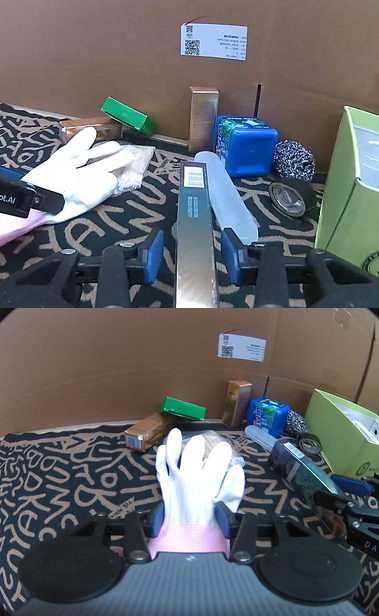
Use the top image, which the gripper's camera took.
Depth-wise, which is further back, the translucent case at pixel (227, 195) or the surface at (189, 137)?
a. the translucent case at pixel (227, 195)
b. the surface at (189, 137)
b
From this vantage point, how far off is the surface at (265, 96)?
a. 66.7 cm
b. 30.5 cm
b
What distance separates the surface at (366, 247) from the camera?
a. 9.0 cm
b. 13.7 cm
b
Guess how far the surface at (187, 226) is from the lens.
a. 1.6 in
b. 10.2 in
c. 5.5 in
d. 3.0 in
c
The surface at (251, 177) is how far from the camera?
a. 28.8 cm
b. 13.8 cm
a
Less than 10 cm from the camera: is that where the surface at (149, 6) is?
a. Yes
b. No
b
